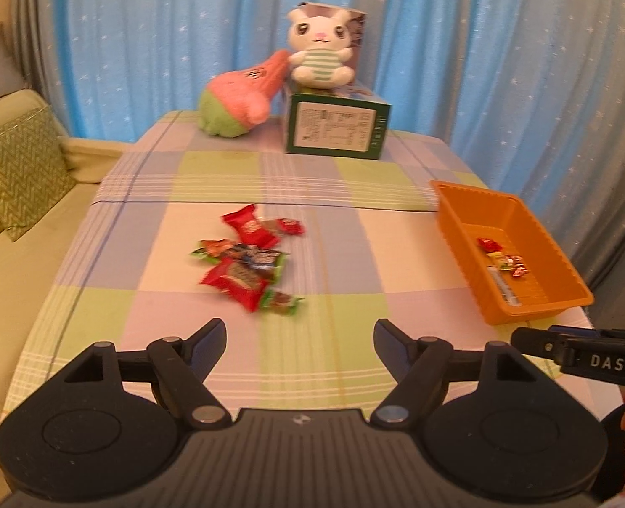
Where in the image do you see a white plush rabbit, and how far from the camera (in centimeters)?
[320, 54], 51.3 centimeters

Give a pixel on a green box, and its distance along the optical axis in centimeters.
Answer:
[336,128], 58.3 centimeters

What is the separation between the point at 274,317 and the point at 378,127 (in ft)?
1.485

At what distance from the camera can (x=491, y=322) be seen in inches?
13.91

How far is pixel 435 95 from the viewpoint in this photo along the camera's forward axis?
0.805 meters

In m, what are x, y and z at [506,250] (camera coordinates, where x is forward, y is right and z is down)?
(0.487, 0.347, -0.005)

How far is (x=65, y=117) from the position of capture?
96.6cm

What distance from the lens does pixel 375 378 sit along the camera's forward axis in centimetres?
29.2

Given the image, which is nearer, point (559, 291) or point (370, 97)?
point (559, 291)

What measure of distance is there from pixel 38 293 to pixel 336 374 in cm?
83.1

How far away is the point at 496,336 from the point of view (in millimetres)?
347

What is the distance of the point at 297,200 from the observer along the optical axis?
490 millimetres

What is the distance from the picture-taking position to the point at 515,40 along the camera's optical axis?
63.1cm

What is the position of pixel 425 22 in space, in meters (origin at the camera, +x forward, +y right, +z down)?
(0.694, 0.339, -0.669)

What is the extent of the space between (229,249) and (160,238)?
11.1 centimetres

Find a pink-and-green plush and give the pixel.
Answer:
(237, 101)

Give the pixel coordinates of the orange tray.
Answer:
(578,295)

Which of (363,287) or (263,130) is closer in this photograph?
(363,287)

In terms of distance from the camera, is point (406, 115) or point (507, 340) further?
point (406, 115)

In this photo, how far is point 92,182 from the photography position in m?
0.998

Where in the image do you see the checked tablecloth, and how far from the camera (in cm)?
[161,217], 41.5 cm

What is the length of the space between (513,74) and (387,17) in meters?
0.430
